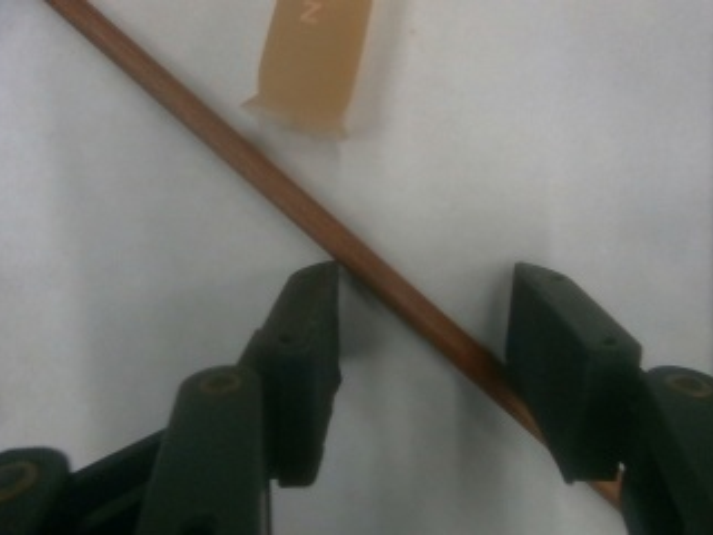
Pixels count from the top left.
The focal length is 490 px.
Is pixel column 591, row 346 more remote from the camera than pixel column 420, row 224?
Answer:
no
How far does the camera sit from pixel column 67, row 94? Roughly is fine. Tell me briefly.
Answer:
I'd say 11cm.
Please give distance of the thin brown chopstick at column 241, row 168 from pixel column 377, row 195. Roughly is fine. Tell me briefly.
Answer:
Straight line: 3cm.
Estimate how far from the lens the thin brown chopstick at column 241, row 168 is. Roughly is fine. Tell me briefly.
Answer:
Looks like 11cm.
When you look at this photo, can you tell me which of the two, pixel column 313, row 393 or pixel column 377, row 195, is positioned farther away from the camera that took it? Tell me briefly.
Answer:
The more distant is pixel column 377, row 195.
